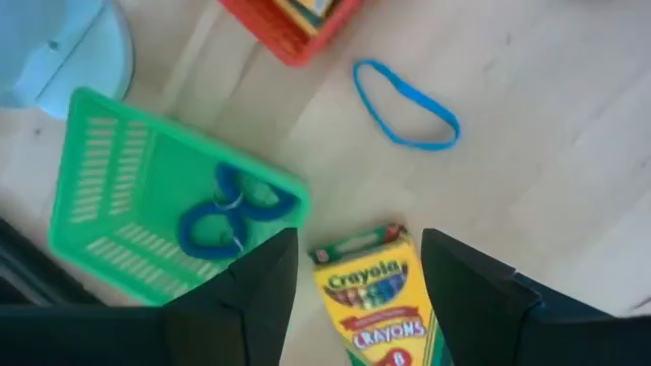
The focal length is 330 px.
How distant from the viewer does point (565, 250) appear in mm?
202

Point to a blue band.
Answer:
[407, 106]

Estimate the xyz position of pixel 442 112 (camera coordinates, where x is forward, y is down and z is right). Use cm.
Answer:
(20.0, -4.5, 7.0)

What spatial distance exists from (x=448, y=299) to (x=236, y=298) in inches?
2.18

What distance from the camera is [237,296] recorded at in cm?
6.2

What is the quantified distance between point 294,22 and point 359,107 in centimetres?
6.5

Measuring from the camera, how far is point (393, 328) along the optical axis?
8.84 inches

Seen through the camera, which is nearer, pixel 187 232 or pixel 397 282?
pixel 397 282

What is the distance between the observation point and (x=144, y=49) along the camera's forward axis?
0.763ft

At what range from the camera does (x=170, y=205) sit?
0.252 m

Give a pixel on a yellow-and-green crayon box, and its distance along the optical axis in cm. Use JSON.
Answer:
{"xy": [376, 299], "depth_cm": 22.2}

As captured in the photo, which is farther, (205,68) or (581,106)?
(205,68)

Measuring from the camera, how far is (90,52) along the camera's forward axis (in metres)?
0.228

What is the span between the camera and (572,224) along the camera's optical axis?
19.8 centimetres

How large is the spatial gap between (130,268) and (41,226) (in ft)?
0.447

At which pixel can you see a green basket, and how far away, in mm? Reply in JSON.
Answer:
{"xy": [113, 183], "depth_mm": 232}

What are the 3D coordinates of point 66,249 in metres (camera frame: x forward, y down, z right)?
(0.214, 0.041, -0.172)

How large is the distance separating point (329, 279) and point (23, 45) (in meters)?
0.257

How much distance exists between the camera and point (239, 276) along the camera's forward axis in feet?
0.231

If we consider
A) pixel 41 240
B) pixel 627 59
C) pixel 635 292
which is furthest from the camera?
pixel 41 240
